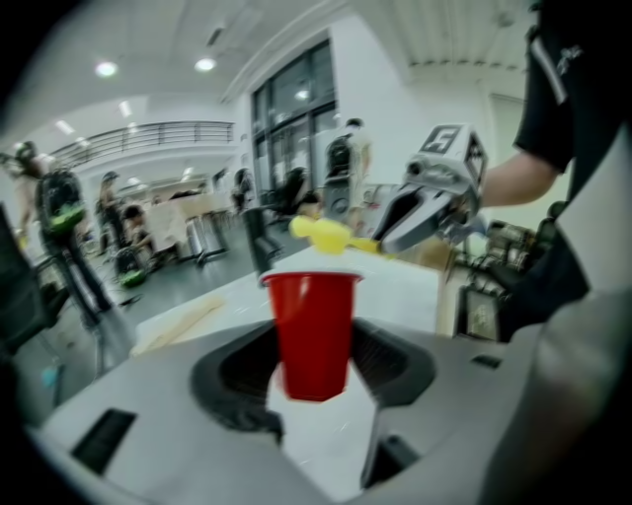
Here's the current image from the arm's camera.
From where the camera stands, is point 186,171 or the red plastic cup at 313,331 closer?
the red plastic cup at 313,331

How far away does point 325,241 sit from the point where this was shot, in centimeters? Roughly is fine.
13 cm

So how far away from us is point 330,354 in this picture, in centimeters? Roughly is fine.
7 cm

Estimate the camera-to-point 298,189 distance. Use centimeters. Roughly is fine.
251 cm

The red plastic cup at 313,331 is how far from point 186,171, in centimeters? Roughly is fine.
619 cm

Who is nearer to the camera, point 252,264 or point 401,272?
point 401,272

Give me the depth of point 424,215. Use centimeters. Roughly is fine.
14 cm

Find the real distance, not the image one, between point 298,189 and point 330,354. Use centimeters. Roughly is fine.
269 cm

